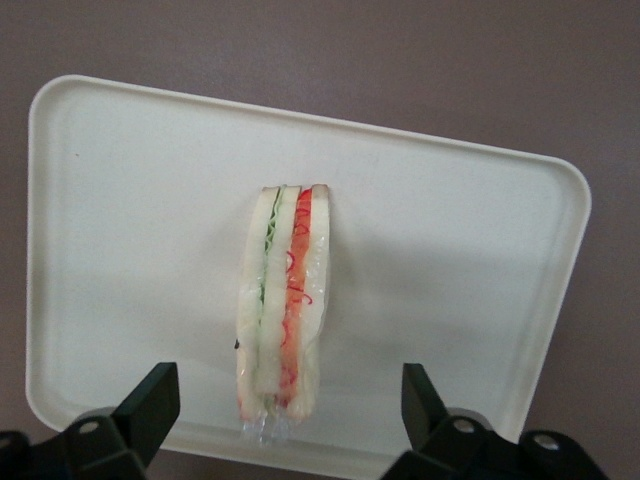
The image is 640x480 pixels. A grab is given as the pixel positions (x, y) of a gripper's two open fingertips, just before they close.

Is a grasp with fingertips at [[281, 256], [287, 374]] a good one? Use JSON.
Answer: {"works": false, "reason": "too_narrow"}

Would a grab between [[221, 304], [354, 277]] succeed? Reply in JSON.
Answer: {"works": true}

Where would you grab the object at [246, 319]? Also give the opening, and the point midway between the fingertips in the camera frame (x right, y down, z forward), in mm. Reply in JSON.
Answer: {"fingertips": [[228, 299], [342, 309]], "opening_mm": 73, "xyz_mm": [-24, 38, 246]}

